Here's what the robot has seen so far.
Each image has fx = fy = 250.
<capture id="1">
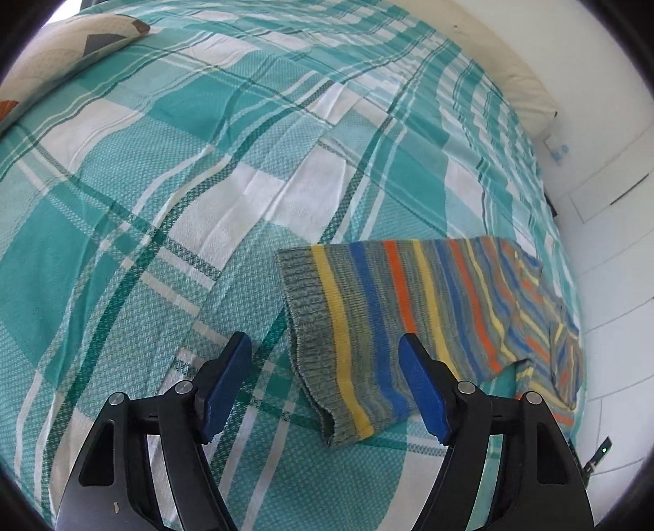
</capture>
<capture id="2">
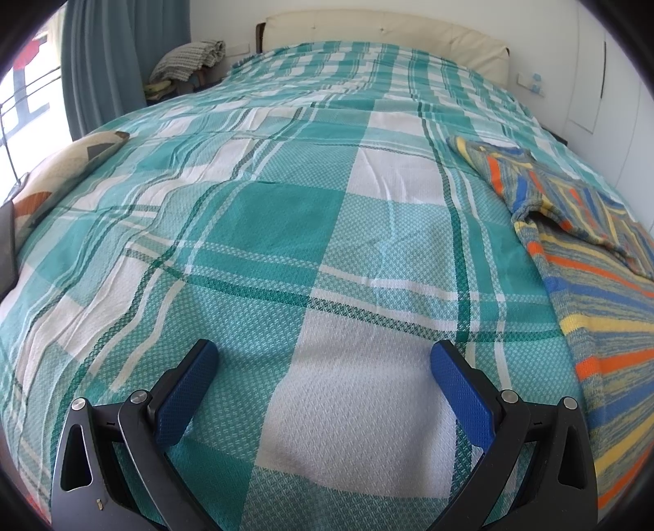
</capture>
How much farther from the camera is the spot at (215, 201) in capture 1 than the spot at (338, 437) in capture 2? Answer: 4.8 cm
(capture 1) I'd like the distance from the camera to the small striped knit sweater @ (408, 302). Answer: 15.5 cm
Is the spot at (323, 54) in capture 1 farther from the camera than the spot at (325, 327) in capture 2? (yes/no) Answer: yes
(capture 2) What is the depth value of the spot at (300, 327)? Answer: 10.3 cm
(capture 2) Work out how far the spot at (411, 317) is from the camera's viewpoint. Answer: 10.6 cm
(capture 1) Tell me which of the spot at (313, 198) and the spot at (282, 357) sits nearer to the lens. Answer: the spot at (282, 357)
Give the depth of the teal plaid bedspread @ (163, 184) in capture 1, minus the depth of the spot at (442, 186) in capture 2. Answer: -6.2 cm
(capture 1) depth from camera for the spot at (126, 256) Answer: 9.2 cm
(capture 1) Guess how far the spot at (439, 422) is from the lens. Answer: 6.4 cm
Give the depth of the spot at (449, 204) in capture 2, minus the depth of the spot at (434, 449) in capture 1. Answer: 4.0 cm
